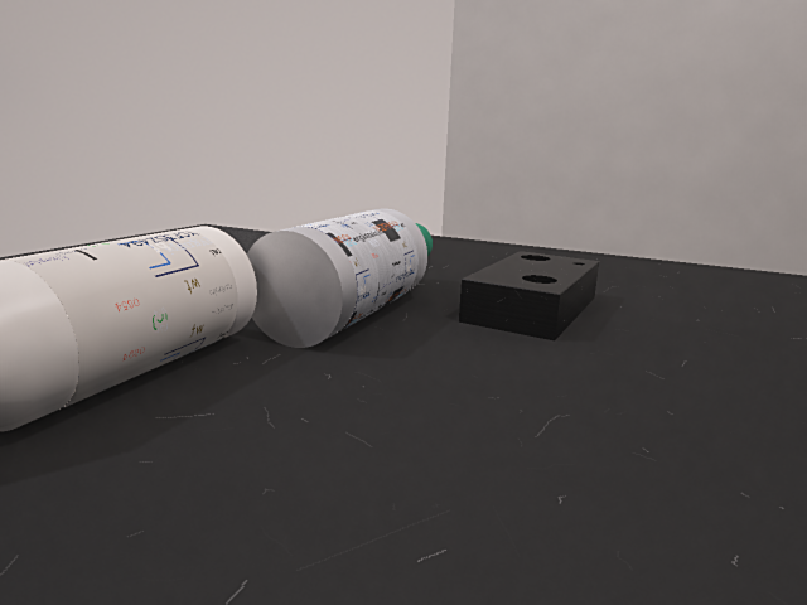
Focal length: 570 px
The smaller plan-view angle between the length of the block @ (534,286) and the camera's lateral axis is 61 degrees.
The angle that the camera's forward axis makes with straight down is 74 degrees.
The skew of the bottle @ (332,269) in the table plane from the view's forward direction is 23 degrees.
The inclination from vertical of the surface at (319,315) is 0 degrees.
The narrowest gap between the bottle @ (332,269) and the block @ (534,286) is 3.3 centimeters.
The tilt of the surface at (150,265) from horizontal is 42 degrees.
